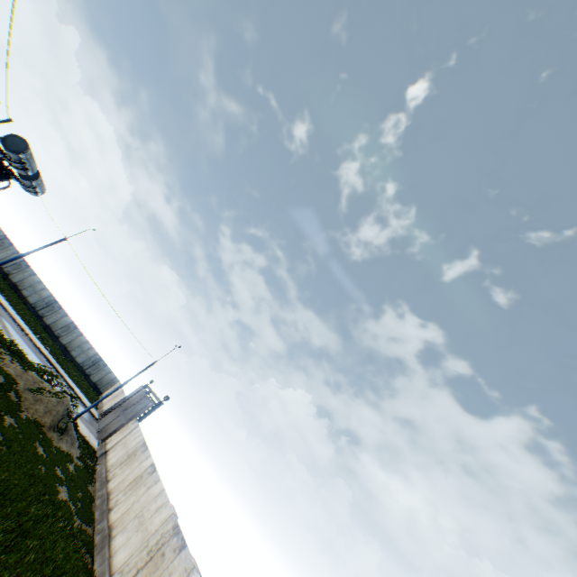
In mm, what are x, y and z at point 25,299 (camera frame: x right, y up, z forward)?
(-38032, -1631, 41750)

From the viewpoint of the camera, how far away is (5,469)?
39.3ft

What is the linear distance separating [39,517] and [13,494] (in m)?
1.35

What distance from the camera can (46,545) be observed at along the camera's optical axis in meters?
10.9

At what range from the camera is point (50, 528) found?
11.7 metres

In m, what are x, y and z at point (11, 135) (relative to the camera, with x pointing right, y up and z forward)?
(-10.41, 5.74, 10.83)

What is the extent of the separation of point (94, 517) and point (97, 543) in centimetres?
245

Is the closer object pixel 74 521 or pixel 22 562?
pixel 22 562

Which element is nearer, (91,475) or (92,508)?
(92,508)

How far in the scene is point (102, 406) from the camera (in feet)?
126

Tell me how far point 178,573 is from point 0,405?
12464 mm

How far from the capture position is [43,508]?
12.7 m

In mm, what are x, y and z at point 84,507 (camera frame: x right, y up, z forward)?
(-11308, -12107, 15977)

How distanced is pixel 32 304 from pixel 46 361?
657 inches

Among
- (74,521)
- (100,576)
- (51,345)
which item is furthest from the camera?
(51,345)

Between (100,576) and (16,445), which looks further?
(16,445)

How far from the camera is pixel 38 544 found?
10656mm

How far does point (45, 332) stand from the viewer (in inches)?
1569

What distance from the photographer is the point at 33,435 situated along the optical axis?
1667cm

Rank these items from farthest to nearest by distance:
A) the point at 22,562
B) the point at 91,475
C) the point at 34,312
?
the point at 34,312
the point at 91,475
the point at 22,562

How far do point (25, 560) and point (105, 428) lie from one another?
2374 centimetres

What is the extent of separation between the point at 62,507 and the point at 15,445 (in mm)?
3642

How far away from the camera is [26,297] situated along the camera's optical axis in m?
41.9
